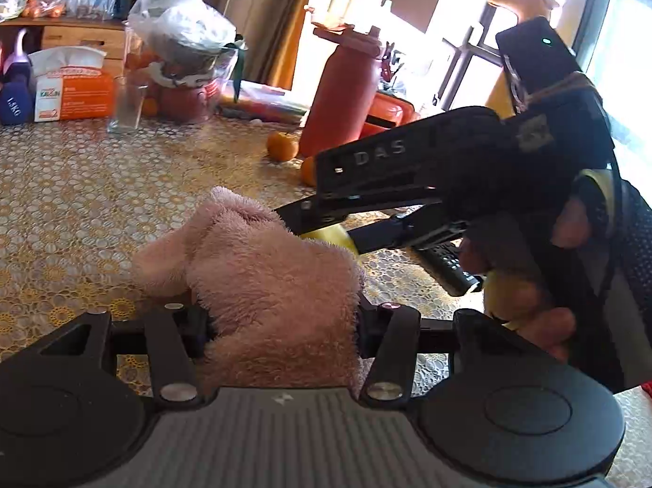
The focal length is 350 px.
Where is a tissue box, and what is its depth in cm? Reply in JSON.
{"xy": [71, 92], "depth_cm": 43.2}
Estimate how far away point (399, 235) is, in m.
0.228
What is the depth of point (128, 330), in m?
0.085
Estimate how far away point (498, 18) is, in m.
2.243
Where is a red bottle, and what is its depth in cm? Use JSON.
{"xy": [347, 88], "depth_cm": 56.3}
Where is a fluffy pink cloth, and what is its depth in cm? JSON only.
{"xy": [279, 295], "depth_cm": 11.2}
